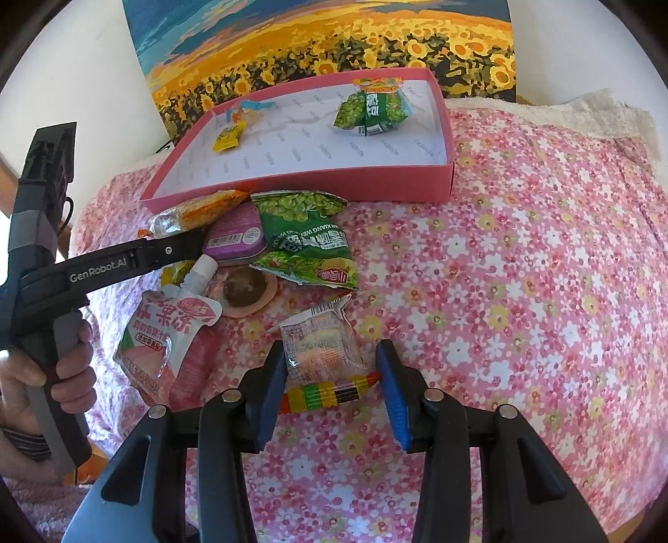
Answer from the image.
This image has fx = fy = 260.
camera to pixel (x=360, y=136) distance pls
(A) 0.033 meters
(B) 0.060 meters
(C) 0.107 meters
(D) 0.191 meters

(D) 0.191 meters

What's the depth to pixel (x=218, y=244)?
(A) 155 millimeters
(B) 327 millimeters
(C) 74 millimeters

(A) 155 millimeters

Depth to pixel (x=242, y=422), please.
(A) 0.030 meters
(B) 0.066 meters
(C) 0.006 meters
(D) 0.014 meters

(B) 0.066 meters

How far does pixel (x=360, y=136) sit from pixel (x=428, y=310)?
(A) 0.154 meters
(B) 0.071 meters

(A) 0.154 meters

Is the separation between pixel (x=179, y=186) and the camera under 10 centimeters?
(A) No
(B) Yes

(A) No

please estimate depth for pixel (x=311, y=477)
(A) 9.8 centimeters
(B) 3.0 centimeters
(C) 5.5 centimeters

(A) 9.8 centimeters

